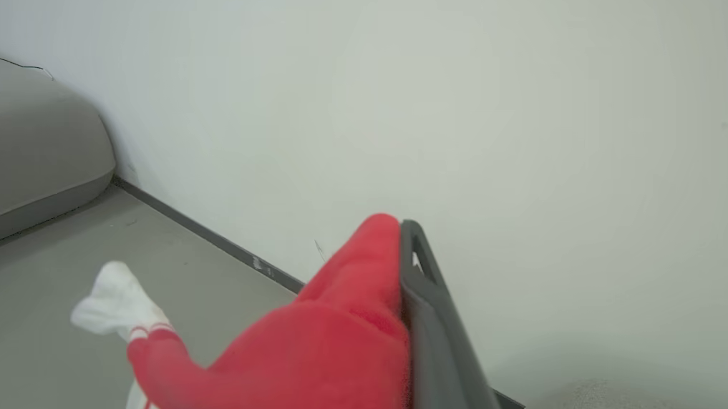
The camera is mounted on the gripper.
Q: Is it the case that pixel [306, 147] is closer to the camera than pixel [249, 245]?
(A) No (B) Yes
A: B
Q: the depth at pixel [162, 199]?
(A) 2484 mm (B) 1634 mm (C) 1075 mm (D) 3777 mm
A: C
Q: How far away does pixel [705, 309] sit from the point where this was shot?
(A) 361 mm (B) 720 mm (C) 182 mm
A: A
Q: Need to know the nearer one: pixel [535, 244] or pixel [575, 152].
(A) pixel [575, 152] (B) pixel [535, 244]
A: A
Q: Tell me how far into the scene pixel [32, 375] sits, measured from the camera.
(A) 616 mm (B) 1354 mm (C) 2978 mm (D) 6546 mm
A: A
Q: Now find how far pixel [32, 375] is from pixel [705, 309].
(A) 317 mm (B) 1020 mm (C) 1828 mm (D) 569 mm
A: B
